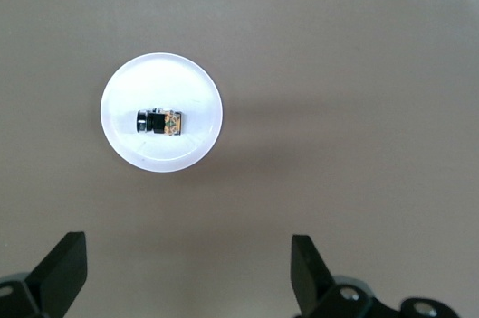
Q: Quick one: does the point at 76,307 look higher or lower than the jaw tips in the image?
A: Lower.
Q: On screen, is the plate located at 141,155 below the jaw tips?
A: No.
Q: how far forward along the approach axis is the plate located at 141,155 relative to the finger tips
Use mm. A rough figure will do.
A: 392 millimetres.
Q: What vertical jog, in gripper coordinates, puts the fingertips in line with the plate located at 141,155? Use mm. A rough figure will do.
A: Down: 49 millimetres.
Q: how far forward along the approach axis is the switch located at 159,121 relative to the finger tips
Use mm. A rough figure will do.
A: 363 millimetres.
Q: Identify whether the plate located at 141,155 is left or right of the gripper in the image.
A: Left.
